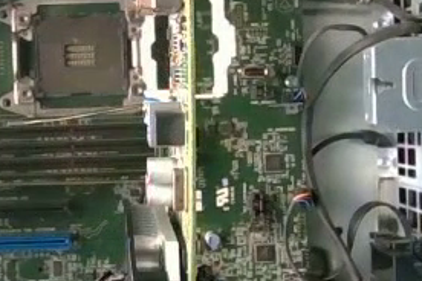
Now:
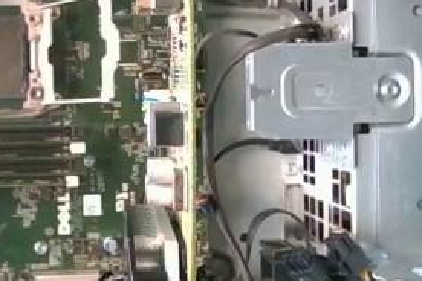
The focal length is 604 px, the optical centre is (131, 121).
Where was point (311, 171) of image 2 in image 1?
[409, 164]
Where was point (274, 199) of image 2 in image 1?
[368, 192]
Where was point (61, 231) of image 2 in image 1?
hidden
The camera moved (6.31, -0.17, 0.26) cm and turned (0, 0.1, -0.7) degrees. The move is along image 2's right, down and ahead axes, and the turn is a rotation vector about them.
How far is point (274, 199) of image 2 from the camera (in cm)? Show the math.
In image 1: (368, 192)
Lens distortion: small
Without the rotation = (368, 192) rotated by (0, -0.1, 0.7) degrees = (366, 195)
Disparity in x = 366 - 274 = 92 px
Pixels from centre = 366 - 131 = 235 px
Depth = (focal length * move right - pixels from centre * move ahead) / disparity = (604 * 6.31 - 235 * 0.26) / 92 = (3811.24 - 61.1) / 92 = 3750.14 / 92 = 40.8 cm
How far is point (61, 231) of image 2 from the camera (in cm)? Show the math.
In image 1: hidden, so can't triangulate
Estimated depth ~ 38.2 cm
